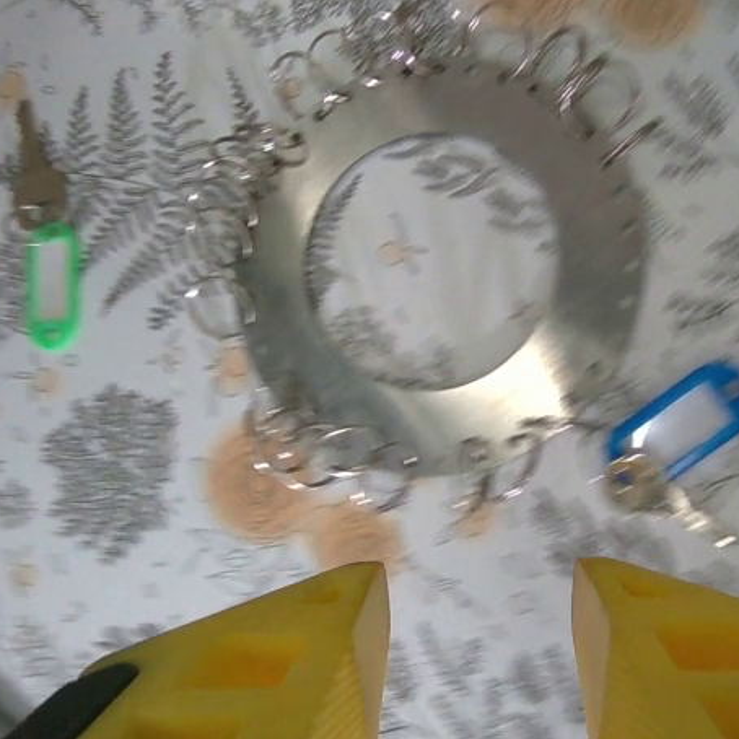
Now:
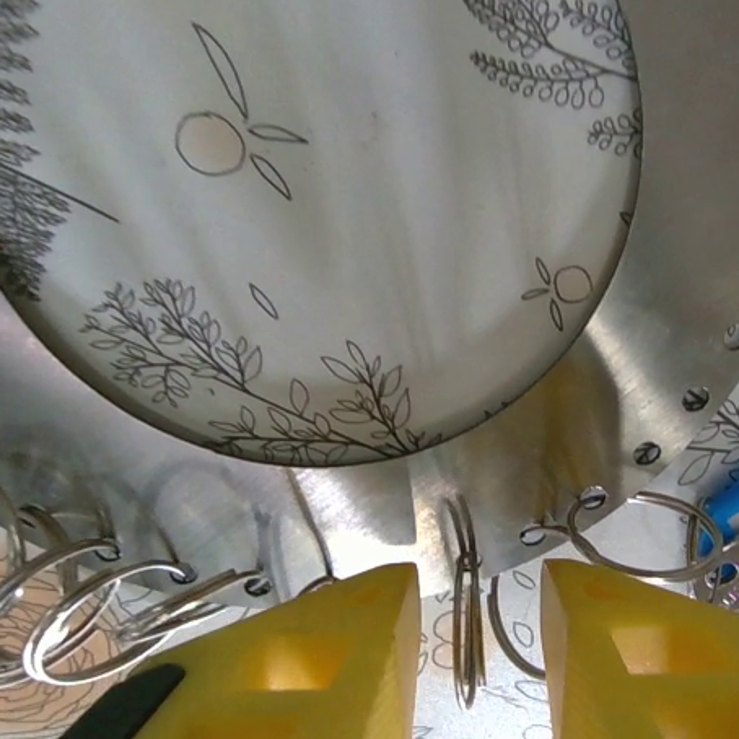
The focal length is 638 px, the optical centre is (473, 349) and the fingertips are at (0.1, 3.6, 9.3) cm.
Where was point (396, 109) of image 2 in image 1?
[460, 241]
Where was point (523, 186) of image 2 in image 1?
[509, 269]
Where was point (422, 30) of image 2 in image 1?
[470, 212]
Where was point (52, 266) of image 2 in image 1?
[327, 299]
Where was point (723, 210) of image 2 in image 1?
[599, 278]
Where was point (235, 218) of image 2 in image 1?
[395, 282]
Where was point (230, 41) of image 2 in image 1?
[403, 218]
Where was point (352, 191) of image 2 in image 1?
[440, 271]
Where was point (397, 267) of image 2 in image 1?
[455, 303]
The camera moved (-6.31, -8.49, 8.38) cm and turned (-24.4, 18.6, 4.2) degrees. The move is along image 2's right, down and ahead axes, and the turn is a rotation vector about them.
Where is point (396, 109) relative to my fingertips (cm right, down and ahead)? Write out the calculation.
Same point in image 1: (460, 241)
Lens distortion: small
Without the rotation = (460, 241) rotated by (24.4, -18.6, -4.2) degrees = (193, -95)
Parallax in y = -95 - 109 = -204 px
Pixels from centre = -95 - 349 = -444 px
Depth = (focal length × move down - pixels from centre × move ahead) / parallax = (638 × (-8.49) - (-444) × 8.38) / (-204) = (-5416.62 - (-3720.72)) / (-204) = -1695.9 / (-204) = 8.3 cm
Right of the camera = (x - centre x) × depth / focal length = (396 - 473) × 8.3 / 638 = -1.0 cm
Down from the camera = (y - centre y) × depth / focal length = (109 - 349) × 8.3 / 638 = -3.1 cm
Offset = (right, down, depth) - fingertips = (-1.0, -3.1, 8.3) - (0.1, 3.6, 9.3) = (-1.1, -6.7, -1.0) cm
Would the fingertips close on that exact spot? no
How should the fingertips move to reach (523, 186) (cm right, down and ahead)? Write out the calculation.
Same point in image 1: (509, 269)
Lens distortion: small
Without the rotation = (509, 269) rotated by (24.4, -18.6, -4.2) degrees = (263, -50)
Parallax in x = 263 - 523 = -260 px
Pixels from centre = 263 - 473 = -210 px
Depth = (focal length × move right - pixels from centre × move ahead) / parallax = (638 × (-6.31) - (-210) × 8.38) / (-260) = (-4025.78 - (-1759.8)) / (-260) = -2265.98 / (-260) = 8.7 cm
Right of the camera = (x - centre x) × depth / focal length = (523 - 473) × 8.7 / 638 = 0.7 cm
Down from the camera = (y - centre y) × depth / focal length = (186 - 349) × 8.7 / 638 = -2.2 cm
Offset = (right, down, depth) - fingertips = (0.7, -2.2, 8.7) - (0.1, 3.6, 9.3) = (0.6, -5.8, -0.6) cm
Would the fingertips close on that exact spot? no
